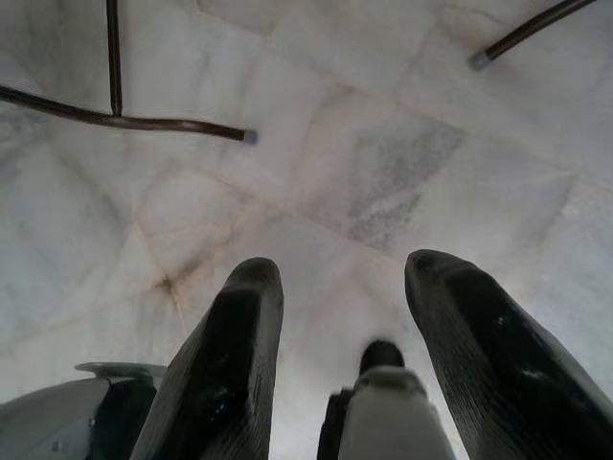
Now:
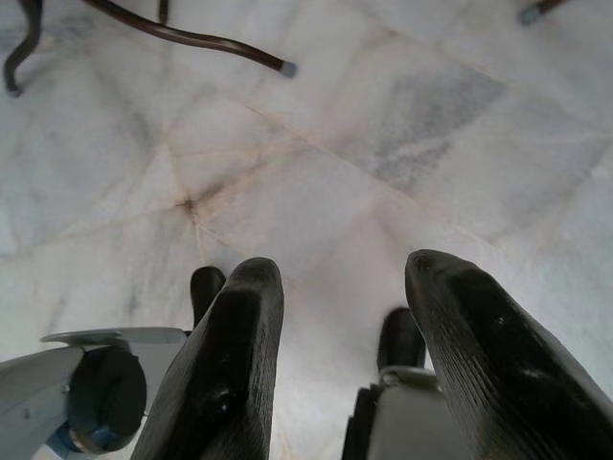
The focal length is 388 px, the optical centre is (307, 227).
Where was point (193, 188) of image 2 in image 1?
[170, 267]
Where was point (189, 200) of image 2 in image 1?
[167, 280]
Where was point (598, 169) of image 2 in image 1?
[567, 207]
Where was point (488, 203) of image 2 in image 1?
[464, 253]
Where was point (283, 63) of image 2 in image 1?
[244, 133]
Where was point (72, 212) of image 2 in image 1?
[50, 303]
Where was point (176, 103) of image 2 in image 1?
[143, 181]
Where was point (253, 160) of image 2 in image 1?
[226, 233]
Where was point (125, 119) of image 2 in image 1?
[94, 201]
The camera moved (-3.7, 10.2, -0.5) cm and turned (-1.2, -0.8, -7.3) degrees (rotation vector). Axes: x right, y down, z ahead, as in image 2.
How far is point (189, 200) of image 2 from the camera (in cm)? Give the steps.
Same point in image 1: (167, 280)
Lens distortion: small
Without the rotation = (167, 280) rotated by (1.2, 0.8, 7.3) degrees = (168, 254)
Disparity in y = 254 − 200 = 54 px
Pixels from centre = 254 − 227 = 27 px
Depth = (focal length × move down − pixels from centre × move ahead) / disparity = (388 × 10.2 − 27 × (-0.5)) / 54 = (3957.6 − (-13.5)) / 54 = 3971.1 / 54 = 73.5 cm
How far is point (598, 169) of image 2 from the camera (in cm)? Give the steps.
Same point in image 1: (567, 207)
Lens distortion: small
Without the rotation = (567, 207) rotated by (1.2, 0.8, 7.3) degrees = (576, 233)
Disparity in y = 233 − 169 = 64 px
Pixels from centre = 233 − 227 = 6 px
Depth = (focal length × move down − pixels from centre × move ahead) / disparity = (388 × 10.2 − 6 × (-0.5)) / 64 = (3957.6 − (-3)) / 64 = 3960.6 / 64 = 61.9 cm
